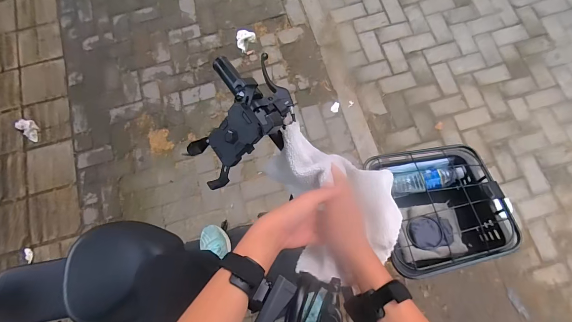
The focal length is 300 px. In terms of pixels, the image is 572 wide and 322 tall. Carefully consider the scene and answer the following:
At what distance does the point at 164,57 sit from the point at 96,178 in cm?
75.3

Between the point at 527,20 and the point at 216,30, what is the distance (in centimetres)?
176.0

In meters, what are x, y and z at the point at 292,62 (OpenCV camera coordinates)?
(0.037, -0.549, 1.659)

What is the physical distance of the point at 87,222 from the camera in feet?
4.986

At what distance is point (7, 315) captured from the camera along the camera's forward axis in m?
0.827

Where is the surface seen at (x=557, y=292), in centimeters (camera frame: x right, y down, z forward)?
(123.8, 59.7, 135.5)

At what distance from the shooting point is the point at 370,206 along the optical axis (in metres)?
0.577

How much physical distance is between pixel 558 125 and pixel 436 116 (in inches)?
24.95

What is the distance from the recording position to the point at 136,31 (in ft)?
5.624

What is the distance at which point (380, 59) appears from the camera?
5.378 feet

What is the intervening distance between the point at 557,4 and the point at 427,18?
0.733 meters

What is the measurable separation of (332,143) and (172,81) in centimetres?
94.8

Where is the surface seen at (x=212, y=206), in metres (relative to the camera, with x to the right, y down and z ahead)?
(-0.369, 0.226, 1.486)

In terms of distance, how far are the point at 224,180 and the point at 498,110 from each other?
5.388 ft

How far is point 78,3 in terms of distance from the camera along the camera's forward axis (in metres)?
1.719

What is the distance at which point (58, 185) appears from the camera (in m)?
1.591

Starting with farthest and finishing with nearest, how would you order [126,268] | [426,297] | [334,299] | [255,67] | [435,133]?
1. [255,67]
2. [435,133]
3. [426,297]
4. [126,268]
5. [334,299]

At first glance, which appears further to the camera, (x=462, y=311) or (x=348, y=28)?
(x=348, y=28)

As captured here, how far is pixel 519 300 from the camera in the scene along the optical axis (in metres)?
1.352

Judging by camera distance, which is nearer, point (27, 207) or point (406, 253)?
point (406, 253)

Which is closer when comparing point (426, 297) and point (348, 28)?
point (426, 297)

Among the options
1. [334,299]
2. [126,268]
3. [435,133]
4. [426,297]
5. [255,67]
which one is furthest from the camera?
[255,67]

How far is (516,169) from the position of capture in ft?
4.812
